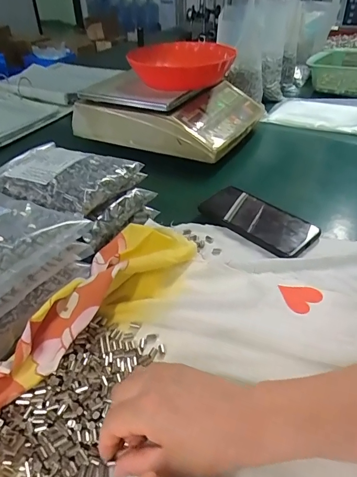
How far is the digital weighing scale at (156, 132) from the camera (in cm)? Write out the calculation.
Opposite edges: (81, 92), (255, 126)
Real size ≈ 37.7 cm
Size in the image = √((255 - 81)² + (126 - 92)²) = 177 px
Focal length ≈ 380 px
Depth = focal length · real size / size in the image = 380 · 37.7 / 177 = 80.9 cm
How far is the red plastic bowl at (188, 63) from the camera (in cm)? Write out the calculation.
Opposite edges: (126, 59), (235, 59)
Real size ≈ 21.6 cm
Size in the image = 235 - 126 = 109 px
Depth = focal length · real size / size in the image = 380 · 21.6 / 109 = 75.3 cm
